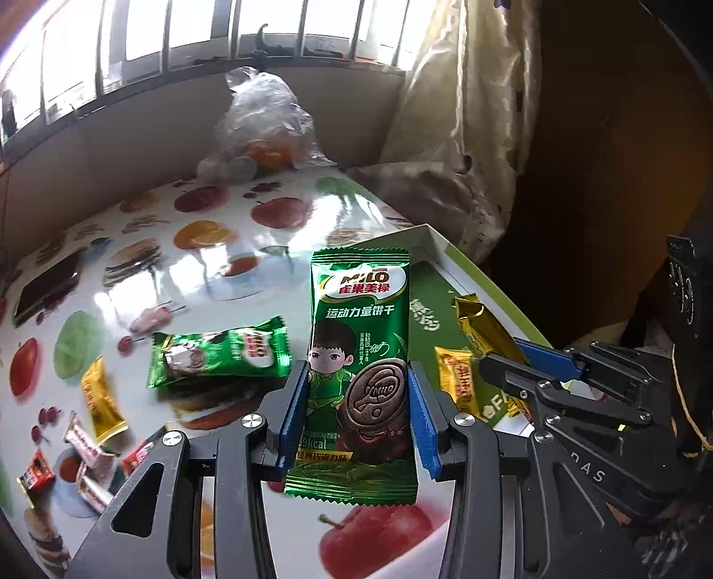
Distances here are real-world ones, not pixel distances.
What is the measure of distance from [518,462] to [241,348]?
0.199m

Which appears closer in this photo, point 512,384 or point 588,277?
point 512,384

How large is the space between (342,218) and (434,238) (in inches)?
5.07

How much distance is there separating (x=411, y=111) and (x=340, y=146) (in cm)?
20.7

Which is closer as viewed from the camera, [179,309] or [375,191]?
[179,309]

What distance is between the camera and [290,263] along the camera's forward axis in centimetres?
29.3

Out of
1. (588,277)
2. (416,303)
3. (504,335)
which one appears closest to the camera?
(504,335)

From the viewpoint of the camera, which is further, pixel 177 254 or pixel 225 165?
pixel 225 165

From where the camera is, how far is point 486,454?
0.060m

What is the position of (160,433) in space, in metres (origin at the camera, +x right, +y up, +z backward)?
(-0.152, -0.104, -0.155)

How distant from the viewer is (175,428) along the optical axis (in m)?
0.162

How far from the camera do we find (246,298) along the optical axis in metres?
0.254

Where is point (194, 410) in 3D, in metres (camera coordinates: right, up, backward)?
(-0.126, -0.087, -0.175)

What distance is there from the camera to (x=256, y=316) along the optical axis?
243 millimetres

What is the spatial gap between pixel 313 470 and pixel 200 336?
0.541ft

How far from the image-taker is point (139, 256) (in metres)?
0.270

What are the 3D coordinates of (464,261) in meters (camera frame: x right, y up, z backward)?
(0.120, 0.042, -0.284)

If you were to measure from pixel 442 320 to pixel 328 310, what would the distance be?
17.1cm

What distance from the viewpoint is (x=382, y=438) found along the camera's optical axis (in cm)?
9.8

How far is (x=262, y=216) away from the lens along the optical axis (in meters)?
0.346

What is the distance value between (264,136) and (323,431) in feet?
1.405

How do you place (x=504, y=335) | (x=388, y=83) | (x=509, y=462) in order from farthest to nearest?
(x=388, y=83) → (x=504, y=335) → (x=509, y=462)

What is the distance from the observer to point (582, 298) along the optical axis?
65.8cm
